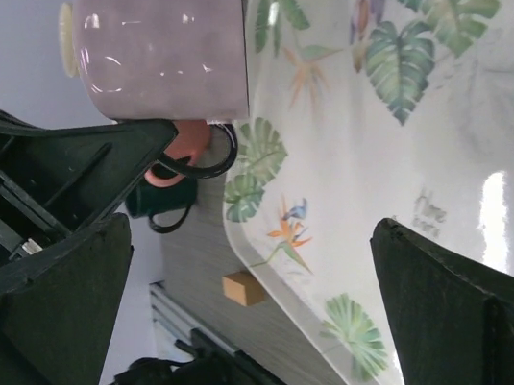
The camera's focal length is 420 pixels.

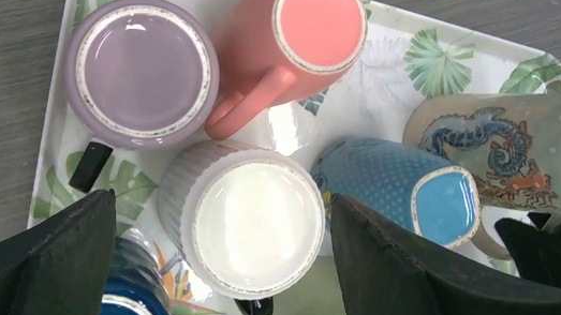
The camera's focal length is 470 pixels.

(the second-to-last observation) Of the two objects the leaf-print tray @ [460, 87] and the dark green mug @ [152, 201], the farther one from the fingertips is the dark green mug.
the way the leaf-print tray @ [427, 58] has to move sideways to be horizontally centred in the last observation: left.
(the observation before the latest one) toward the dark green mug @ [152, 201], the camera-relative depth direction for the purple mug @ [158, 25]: farther
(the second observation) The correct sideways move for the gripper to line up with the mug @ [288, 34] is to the right.
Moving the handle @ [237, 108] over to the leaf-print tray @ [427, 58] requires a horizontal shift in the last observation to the right.
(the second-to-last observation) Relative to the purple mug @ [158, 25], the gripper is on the right.
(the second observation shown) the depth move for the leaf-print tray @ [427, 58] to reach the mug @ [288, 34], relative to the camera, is closer
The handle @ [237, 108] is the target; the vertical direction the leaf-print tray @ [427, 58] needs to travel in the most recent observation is down.
